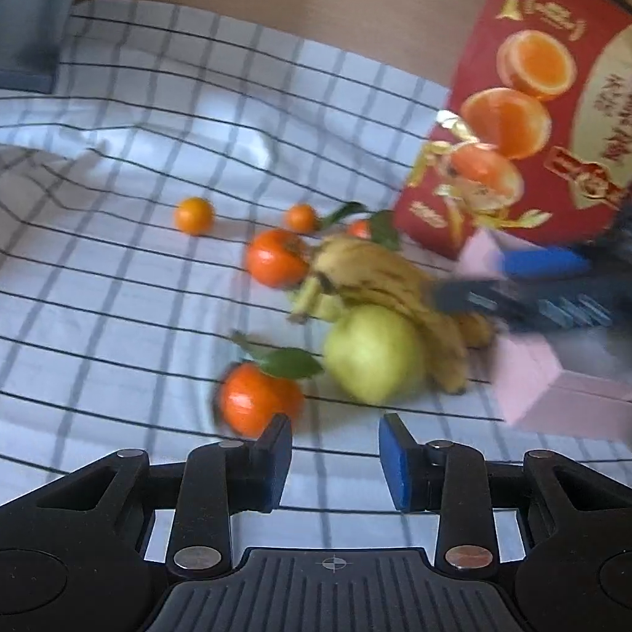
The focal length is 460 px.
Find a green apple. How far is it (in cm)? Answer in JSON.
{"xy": [373, 349], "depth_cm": 26.6}
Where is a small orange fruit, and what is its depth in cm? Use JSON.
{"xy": [192, 216], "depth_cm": 35.5}
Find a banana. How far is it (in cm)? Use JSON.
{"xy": [363, 271], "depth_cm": 27.1}
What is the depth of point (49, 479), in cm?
18.3
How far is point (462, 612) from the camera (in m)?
0.048
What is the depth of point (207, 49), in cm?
42.3
